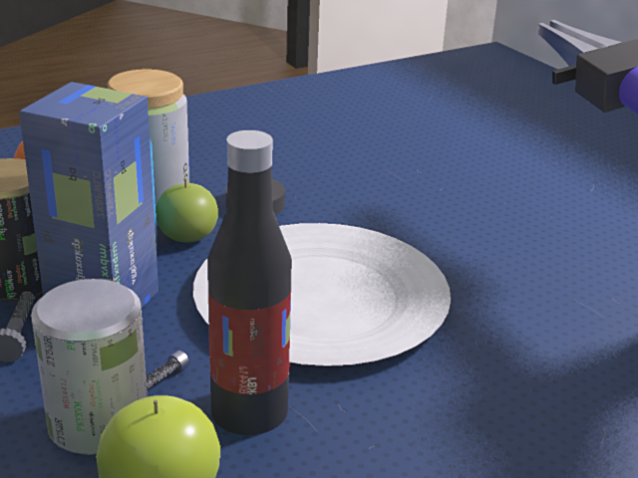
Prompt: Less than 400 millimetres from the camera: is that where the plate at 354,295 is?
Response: no

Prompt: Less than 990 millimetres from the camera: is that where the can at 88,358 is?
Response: yes

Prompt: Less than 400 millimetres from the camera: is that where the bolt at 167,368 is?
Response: no

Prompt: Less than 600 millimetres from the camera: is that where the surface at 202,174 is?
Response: no

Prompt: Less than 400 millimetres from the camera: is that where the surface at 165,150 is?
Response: no

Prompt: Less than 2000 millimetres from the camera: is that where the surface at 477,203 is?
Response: yes

